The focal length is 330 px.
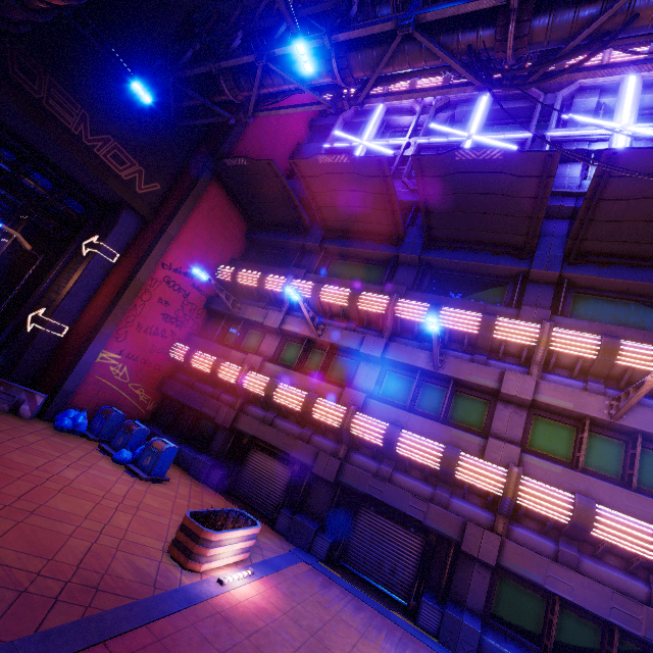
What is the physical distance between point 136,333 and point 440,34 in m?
15.2

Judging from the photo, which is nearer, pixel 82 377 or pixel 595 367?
pixel 595 367

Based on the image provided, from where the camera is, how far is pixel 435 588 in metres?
9.44

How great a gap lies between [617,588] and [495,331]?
279 inches

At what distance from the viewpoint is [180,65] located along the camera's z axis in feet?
44.0

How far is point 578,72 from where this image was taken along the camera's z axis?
8195mm

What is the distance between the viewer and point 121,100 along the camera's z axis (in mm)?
13836

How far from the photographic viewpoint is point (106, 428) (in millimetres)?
12609

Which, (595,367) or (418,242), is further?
(418,242)

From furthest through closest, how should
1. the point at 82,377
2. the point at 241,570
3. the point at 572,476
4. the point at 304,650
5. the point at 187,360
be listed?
1. the point at 187,360
2. the point at 82,377
3. the point at 572,476
4. the point at 241,570
5. the point at 304,650

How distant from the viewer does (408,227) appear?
15.3 m

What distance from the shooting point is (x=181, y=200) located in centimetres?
1508

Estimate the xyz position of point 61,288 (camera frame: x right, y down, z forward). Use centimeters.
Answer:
(-1174, -170, 1448)

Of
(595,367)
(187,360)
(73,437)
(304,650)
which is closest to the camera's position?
(304,650)

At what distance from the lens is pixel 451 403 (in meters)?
11.6

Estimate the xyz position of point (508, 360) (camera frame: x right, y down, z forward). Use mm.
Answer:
(6288, 1180, 11273)

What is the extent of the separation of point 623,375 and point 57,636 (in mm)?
13580

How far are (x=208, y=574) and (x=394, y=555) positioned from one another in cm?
590

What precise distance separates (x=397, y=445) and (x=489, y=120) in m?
16.5

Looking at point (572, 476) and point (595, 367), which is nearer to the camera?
point (572, 476)

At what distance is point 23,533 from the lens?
19.0 feet

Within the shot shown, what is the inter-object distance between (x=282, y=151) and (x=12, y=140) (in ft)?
40.4

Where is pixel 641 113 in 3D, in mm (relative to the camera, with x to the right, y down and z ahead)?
(13203, -8923, 13695)
